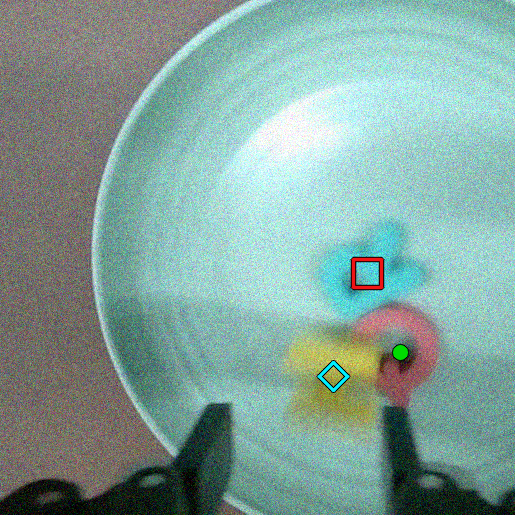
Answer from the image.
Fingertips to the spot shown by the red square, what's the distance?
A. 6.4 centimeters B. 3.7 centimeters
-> A
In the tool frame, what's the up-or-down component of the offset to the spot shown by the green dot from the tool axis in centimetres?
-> Up 1.8 centimeters
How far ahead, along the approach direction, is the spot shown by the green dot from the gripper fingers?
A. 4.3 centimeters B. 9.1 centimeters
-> A
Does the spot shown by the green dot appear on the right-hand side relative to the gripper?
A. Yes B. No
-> A
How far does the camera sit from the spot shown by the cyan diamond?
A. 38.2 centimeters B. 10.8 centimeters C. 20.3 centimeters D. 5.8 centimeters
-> C
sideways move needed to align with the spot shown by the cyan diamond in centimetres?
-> Right 0.8 centimeters
